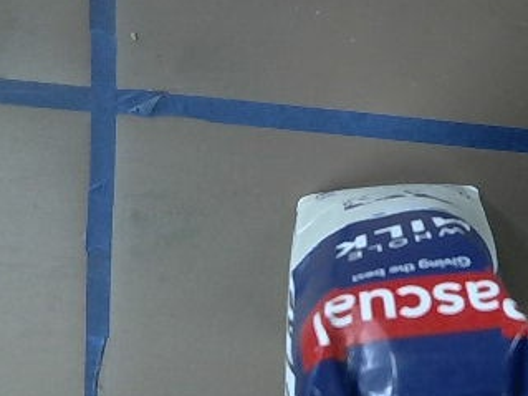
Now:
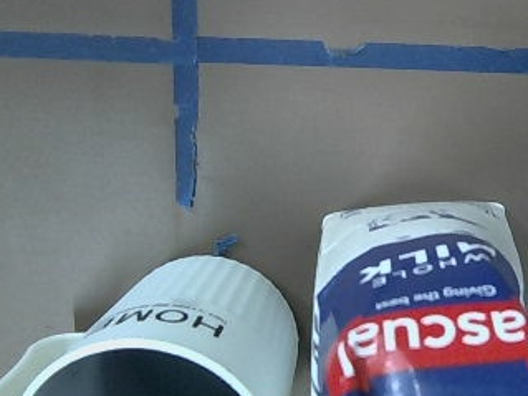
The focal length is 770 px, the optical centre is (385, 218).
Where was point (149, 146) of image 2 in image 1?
out of view
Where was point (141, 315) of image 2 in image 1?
out of view
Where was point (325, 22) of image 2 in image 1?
out of view
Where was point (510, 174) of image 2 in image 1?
out of view
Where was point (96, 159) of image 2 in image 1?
out of view
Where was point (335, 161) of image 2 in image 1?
out of view
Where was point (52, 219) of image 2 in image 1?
out of view
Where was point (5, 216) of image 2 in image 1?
out of view
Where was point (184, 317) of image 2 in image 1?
out of view
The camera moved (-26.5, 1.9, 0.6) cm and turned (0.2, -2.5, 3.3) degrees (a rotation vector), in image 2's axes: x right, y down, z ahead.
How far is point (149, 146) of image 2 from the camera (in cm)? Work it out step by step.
Match in image 1: out of view, so can't triangulate
Estimated depth ≈ 31.1 cm
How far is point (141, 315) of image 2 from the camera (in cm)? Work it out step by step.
Match in image 1: out of view, so can't triangulate
Estimated depth ≈ 25.4 cm
